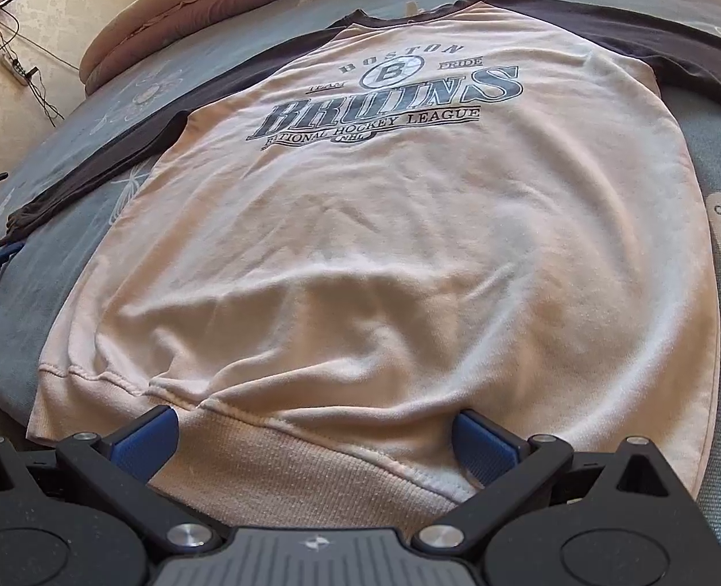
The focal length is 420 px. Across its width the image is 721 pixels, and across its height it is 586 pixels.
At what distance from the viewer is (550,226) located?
187mm

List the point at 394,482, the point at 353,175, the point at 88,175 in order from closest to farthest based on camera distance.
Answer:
the point at 394,482, the point at 353,175, the point at 88,175

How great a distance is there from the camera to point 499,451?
0.336 ft

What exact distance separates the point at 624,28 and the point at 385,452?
41.9 centimetres

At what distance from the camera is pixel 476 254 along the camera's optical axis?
0.193m

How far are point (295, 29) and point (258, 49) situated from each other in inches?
2.64

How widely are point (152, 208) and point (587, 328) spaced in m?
0.340

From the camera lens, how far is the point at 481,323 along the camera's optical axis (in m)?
0.172

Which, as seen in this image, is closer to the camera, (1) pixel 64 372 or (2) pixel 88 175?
(1) pixel 64 372

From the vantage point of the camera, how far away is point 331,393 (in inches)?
6.71

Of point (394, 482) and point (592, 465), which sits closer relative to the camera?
point (592, 465)

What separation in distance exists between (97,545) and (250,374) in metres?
0.145

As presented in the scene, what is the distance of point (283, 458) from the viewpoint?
0.519 feet

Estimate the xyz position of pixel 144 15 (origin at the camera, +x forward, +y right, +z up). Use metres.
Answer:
(1.007, -0.644, 0.887)

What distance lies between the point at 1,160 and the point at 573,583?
205.1 cm

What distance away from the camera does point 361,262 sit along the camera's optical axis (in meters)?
0.209

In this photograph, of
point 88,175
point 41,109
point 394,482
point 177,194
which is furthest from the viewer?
point 41,109

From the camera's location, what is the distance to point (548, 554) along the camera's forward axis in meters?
0.049

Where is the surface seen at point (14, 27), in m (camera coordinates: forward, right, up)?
(1.188, -1.542, 1.283)

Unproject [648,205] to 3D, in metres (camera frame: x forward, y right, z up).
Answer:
(0.174, 0.144, 0.044)

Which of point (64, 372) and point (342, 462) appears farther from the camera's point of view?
point (64, 372)

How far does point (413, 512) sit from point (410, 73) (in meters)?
0.335

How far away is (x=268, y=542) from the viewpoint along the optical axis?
53mm
